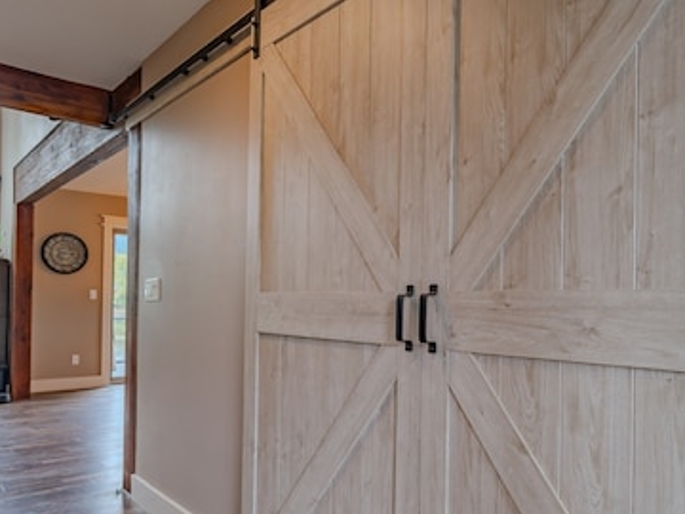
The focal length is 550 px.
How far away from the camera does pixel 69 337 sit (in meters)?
7.68

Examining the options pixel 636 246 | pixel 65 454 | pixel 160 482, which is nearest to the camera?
pixel 636 246

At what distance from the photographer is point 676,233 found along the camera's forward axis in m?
0.94

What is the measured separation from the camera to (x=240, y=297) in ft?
7.71

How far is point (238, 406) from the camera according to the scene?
2.31m

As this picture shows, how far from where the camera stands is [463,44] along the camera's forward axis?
54.6 inches

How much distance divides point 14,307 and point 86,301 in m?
0.89

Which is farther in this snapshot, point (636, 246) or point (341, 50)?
point (341, 50)

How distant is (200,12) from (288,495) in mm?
2242

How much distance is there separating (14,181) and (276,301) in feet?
22.1

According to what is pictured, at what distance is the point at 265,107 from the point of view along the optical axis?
2.12m

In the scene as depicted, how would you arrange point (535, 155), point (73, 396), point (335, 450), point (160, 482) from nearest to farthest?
point (535, 155) < point (335, 450) < point (160, 482) < point (73, 396)

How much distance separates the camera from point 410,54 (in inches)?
60.3

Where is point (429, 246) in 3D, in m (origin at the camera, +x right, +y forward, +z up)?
(0.23, 1.42, 0.02)

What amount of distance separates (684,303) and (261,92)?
1.67 metres

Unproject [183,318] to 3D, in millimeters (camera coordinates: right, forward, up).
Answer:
(-770, 2798, -319)

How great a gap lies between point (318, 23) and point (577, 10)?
0.98 meters

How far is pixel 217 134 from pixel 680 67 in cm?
202

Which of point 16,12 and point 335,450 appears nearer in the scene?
point 335,450

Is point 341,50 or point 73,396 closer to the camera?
point 341,50

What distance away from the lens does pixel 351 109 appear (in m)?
1.74

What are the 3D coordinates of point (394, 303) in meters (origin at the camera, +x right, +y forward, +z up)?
(0.15, 1.50, -0.13)

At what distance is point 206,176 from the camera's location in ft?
8.76
